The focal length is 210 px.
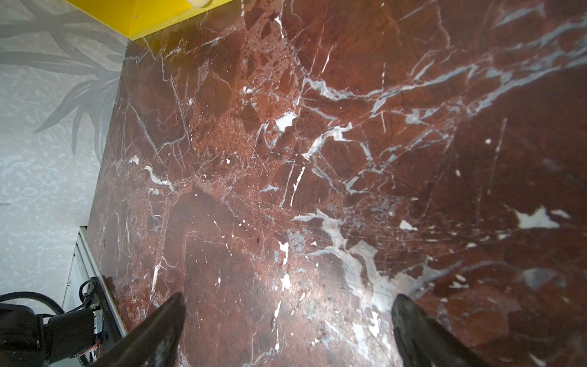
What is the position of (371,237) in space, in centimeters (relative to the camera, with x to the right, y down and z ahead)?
(5.4, 3.1, 12.9)

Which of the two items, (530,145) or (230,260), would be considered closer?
(530,145)

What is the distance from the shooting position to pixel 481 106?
10.6 cm

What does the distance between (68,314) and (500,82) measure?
578 millimetres

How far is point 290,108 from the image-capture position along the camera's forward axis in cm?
17.9

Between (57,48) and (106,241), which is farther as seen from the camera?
(57,48)

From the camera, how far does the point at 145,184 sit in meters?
0.341

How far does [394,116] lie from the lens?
0.425 feet

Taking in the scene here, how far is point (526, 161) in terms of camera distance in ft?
0.310

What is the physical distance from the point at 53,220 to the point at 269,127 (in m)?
0.677

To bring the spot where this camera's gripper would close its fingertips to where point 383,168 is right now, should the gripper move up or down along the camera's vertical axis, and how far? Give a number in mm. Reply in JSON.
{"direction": "up", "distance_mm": 60}

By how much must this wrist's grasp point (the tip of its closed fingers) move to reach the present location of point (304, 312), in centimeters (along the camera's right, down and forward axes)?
(1.4, 3.6, 5.6)

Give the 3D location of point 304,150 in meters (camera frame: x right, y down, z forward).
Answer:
(0.014, -0.026, 0.166)

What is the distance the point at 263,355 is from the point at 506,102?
0.716 ft

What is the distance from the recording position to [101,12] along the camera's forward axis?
41.3 cm

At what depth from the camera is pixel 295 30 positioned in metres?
0.185

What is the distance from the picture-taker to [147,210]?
326 mm

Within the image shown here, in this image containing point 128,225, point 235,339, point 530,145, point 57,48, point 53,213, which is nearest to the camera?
point 530,145

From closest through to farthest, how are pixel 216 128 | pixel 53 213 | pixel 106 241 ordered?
pixel 216 128 < pixel 106 241 < pixel 53 213

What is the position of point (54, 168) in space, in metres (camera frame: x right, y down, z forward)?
(-0.563, -0.039, 0.503)

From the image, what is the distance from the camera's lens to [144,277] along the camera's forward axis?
305 millimetres

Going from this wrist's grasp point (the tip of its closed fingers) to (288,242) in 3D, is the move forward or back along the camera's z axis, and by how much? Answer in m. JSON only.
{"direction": "forward", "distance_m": 0.071}

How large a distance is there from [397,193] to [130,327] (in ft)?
1.340

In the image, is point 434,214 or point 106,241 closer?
point 434,214

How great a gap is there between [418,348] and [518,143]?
0.098 metres

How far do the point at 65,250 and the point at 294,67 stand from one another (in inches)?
29.70

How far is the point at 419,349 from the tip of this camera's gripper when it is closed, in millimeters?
54
